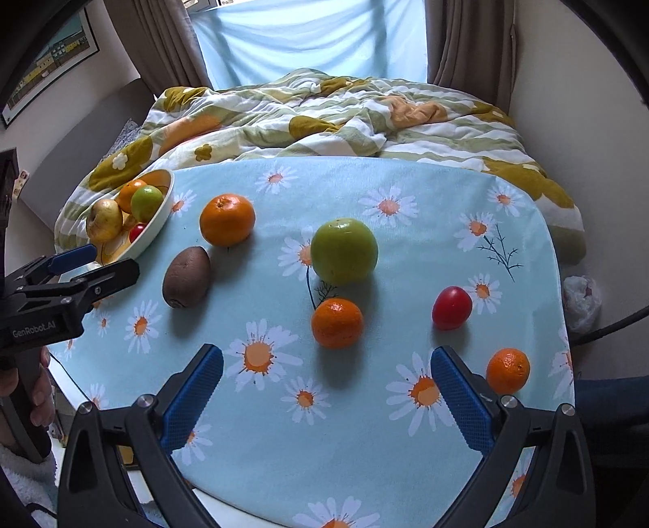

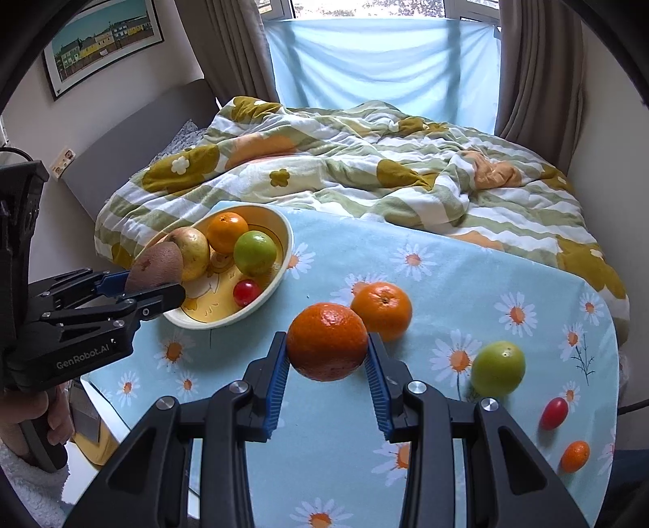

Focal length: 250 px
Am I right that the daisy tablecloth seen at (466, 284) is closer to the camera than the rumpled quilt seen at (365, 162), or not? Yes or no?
yes
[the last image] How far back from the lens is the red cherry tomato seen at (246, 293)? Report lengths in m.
about 0.258 m
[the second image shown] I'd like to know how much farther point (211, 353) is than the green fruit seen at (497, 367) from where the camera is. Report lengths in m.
about 0.096 m
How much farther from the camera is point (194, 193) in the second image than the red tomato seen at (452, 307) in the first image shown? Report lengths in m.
0.575 m
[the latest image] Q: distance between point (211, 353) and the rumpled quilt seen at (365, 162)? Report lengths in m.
about 0.651 m
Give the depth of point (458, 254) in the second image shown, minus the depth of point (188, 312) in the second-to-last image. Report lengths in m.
0.064 m
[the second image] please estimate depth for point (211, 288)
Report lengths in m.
about 0.301 m
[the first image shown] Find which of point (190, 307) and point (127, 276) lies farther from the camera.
point (190, 307)
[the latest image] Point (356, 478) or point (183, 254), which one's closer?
point (356, 478)
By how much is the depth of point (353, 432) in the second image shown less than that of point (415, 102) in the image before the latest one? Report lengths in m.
0.547 m
